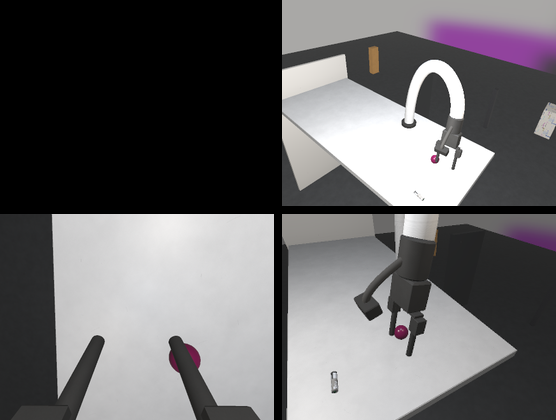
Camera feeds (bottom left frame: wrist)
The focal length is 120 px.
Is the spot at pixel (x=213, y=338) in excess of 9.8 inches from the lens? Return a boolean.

False

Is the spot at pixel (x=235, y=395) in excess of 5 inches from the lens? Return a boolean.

True

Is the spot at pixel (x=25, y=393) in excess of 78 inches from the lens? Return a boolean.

False

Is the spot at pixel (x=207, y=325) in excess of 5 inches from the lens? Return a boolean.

True

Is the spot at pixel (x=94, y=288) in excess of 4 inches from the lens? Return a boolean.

True

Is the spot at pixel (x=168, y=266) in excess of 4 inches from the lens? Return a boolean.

True

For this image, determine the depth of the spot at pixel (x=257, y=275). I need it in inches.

6.7

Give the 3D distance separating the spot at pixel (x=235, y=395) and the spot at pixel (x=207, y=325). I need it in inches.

5.6

